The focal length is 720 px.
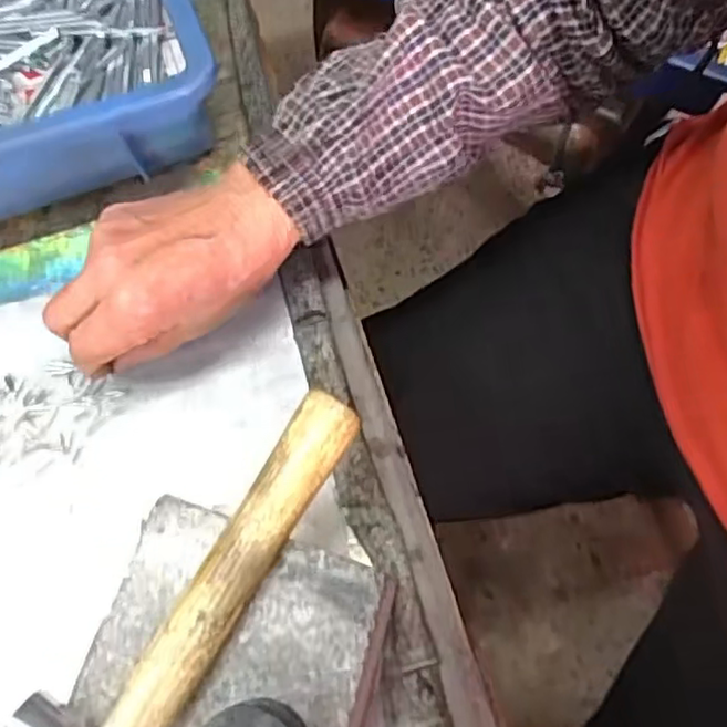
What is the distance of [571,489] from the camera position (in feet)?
1.521

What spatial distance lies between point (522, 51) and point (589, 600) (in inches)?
27.18

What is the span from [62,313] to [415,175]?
0.177 m

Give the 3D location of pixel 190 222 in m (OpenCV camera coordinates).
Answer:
(-0.079, -0.066, 0.324)

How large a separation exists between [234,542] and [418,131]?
199mm

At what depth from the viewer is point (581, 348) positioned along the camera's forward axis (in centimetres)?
44.8

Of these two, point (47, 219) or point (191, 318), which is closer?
point (191, 318)

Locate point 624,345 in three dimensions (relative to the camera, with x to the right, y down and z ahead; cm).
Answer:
(15.9, -1.5, 44.4)

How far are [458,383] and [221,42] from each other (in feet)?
0.872

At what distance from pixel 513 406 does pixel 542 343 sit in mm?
43

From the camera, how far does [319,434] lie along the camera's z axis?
285mm

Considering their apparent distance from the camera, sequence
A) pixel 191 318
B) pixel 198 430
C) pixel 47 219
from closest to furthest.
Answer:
pixel 191 318 < pixel 198 430 < pixel 47 219

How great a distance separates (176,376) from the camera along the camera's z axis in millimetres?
379

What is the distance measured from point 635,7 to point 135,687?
1.082ft

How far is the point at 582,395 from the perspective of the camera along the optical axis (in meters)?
0.452

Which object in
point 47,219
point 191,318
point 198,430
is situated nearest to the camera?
point 191,318

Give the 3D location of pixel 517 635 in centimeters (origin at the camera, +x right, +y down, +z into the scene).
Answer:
(16.9, 28.6, 86.0)

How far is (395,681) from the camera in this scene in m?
0.328

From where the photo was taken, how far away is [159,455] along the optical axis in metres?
0.373

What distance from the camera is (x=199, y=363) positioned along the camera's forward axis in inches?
14.89

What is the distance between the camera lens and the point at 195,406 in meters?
0.375

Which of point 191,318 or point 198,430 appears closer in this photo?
point 191,318

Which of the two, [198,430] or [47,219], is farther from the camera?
[47,219]
